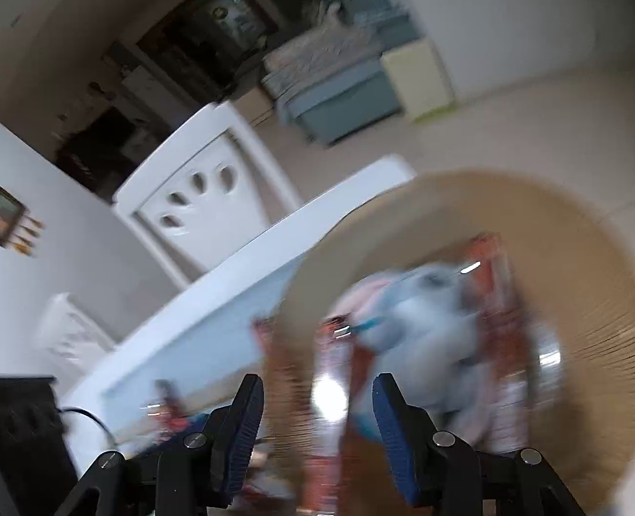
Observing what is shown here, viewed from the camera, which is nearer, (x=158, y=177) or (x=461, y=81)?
(x=158, y=177)

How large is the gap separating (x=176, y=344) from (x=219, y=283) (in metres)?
0.119

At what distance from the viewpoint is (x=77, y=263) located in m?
1.062

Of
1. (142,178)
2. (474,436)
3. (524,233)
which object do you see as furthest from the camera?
(142,178)

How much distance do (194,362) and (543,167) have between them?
1.430m

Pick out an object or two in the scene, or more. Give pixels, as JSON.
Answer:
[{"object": "orange card box", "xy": [322, 472]}, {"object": "plate", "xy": [605, 350]}]

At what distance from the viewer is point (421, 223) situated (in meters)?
0.222

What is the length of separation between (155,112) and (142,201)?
3724 millimetres

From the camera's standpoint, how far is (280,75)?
1.624 meters

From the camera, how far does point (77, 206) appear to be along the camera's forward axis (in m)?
1.143

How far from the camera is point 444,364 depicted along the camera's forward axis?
138mm

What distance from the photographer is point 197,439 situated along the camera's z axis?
7.1 centimetres

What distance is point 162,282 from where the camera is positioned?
1.482 meters

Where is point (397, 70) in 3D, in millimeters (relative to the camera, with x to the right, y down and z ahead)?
(420, -1021, 1356)

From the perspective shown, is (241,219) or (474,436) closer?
(474,436)

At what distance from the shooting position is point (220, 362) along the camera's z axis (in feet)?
1.130

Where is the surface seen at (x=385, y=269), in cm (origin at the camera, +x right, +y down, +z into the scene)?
(5.0, 0.8, 22.1)

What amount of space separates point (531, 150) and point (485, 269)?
1.379 meters
